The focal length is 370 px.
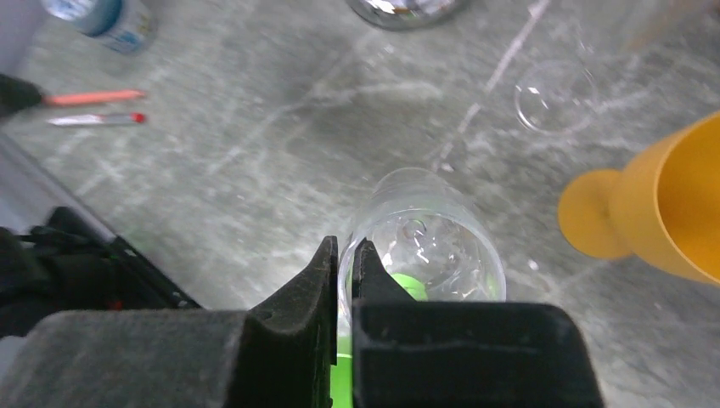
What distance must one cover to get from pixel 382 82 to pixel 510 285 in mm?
220

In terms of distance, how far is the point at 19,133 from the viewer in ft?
1.485

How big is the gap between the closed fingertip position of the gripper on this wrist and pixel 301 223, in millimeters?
221

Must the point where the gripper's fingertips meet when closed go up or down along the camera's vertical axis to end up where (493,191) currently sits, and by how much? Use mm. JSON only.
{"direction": "up", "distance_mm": 28}

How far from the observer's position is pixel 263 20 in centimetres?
38.8

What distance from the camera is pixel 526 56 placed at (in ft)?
1.075

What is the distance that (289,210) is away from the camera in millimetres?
367

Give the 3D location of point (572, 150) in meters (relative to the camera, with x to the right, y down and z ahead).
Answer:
(0.177, -0.045, 0.314)

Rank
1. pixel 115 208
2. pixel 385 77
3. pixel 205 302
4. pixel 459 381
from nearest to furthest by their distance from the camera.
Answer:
pixel 459 381 → pixel 385 77 → pixel 205 302 → pixel 115 208

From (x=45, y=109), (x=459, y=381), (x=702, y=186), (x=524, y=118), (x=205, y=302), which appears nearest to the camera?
(x=459, y=381)

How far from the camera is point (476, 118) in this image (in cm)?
33.4

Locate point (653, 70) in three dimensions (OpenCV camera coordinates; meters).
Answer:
(0.240, -0.110, 0.305)

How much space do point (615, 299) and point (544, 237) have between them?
0.241ft

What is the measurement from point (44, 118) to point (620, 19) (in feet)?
2.059

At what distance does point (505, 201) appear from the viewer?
1.060 ft

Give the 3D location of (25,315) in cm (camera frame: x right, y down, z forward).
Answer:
(-27.2, 9.0, 29.0)

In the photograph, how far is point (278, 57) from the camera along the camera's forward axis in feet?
1.250

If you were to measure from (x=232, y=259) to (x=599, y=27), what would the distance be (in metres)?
0.405

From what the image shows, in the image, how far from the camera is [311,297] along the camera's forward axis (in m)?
0.085

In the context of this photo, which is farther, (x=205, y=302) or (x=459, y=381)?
(x=205, y=302)

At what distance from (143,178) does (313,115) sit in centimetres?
20.9

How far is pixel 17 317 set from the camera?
0.285m

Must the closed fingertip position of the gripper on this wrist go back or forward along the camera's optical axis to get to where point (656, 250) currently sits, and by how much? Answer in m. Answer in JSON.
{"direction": "forward", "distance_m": 0.020}

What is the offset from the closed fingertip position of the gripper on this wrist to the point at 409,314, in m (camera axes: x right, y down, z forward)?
(0.010, -0.008, -0.116)

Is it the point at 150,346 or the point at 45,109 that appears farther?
the point at 45,109

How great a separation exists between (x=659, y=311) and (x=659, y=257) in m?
0.163
